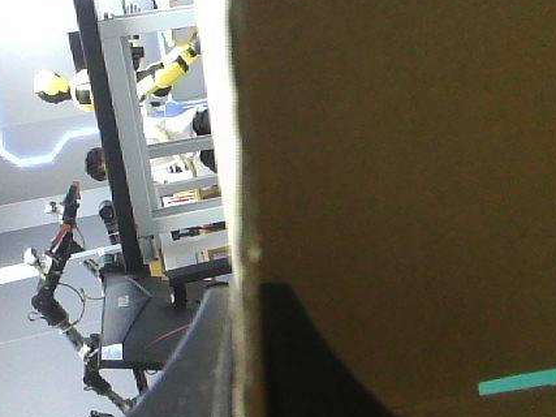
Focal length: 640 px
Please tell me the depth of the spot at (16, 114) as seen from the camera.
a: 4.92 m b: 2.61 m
a: 4.92 m
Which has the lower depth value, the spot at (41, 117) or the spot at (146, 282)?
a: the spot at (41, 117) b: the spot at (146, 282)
b: the spot at (146, 282)
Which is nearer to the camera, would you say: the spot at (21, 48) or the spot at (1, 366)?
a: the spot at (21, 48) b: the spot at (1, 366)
b: the spot at (1, 366)
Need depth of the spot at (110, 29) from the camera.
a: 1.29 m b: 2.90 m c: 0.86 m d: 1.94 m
a: 1.29 m
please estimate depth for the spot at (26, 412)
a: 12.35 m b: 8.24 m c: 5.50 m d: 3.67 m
d: 3.67 m
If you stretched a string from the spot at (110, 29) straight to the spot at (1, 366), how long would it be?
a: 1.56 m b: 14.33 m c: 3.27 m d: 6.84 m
c: 3.27 m
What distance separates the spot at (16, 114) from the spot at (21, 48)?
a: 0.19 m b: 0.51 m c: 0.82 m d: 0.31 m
b: 0.51 m
